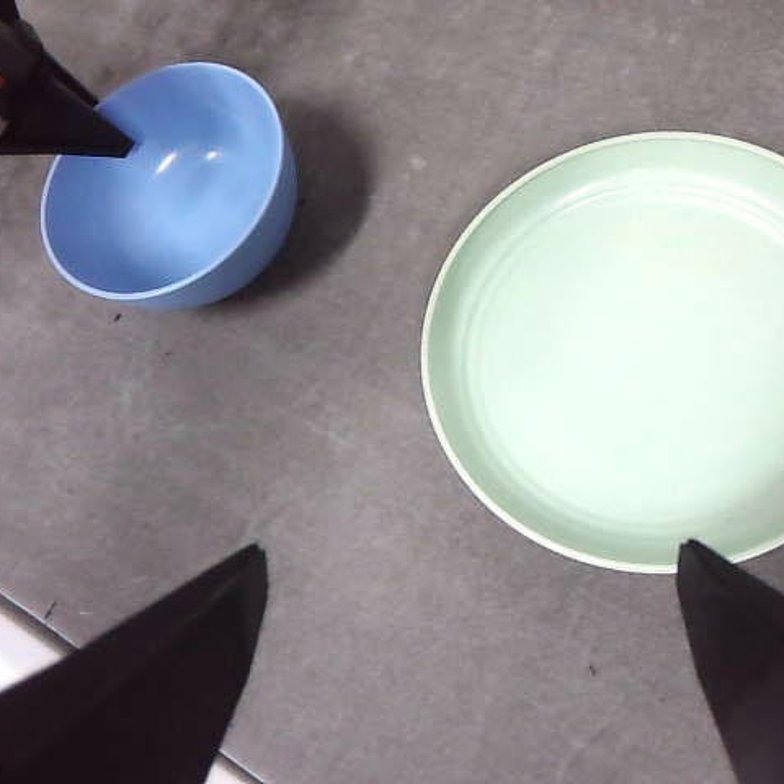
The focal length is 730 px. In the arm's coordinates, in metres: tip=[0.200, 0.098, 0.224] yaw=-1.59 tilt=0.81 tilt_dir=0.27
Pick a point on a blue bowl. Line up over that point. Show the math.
Blue bowl: at (170, 224)
Where the gripper would land: (608, 647)
Gap right in the image ≈ -0.227 m
Gap up in the image ≈ 0.225 m
Image right, in the arm's axes = (cos(yaw), sin(yaw)) = (cos(-1.59), sin(-1.59)) = (-0.019, -1.000)
Image up, in the arm's axes = (-sin(yaw), cos(yaw)) = (1.000, -0.019)
Move = gap right × image right + gap up × image up = -0.227 × (-0.019, -1.000) + 0.225 × (1.000, -0.019) = (0.229, 0.223) m
Goal = tip + move = (0.200, 0.098) + (0.229, 0.223) = (0.429, 0.321) m
Length of the move = √(0.229² + 0.223²) = 0.320 m
Already lined up (within 0.02 m)? 0.320 ≥ 0.02, so no
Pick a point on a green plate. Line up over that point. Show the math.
Green plate: at (667, 330)
Where the gripper would land: (608, 647)
Gap right in the image ≈ 0.035 m
Gap up in the image ≈ 0.136 m
Image right, in the arm's axes = (cos(yaw), sin(yaw)) = (cos(-1.59), sin(-1.59)) = (-0.019, -1.000)
Image up, in the arm's axes = (-sin(yaw), cos(yaw)) = (1.000, -0.019)
Move = gap right × image right + gap up × image up = 0.035 × (-0.019, -1.000) + 0.136 × (1.000, -0.019) = (0.135, -0.038) m
Goal = tip + move = (0.200, 0.098) + (0.135, -0.038) = (0.335, 0.060) m
Length of the move = √(0.135² + (-0.038)²) = 0.140 m
Already lined up (within 0.02 m)? 0.140 ≥ 0.02, so no
